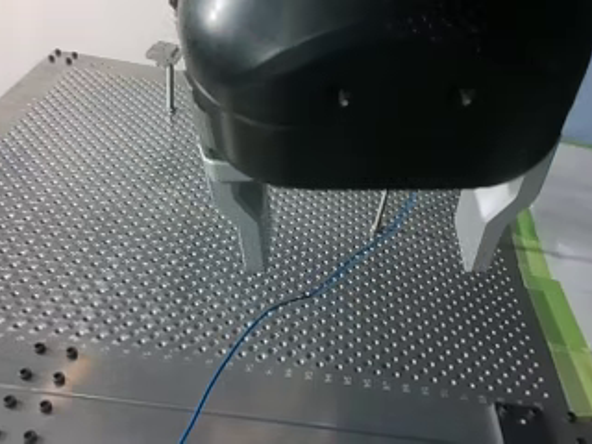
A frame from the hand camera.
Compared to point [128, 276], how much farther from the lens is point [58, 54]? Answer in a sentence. Point [58, 54] sits 42.1 cm further back.
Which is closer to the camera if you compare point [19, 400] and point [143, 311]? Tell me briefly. Going with point [19, 400].
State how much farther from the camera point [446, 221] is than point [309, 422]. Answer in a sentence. Depth difference is 29.2 cm.
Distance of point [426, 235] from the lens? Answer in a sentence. That's 77.2 cm.
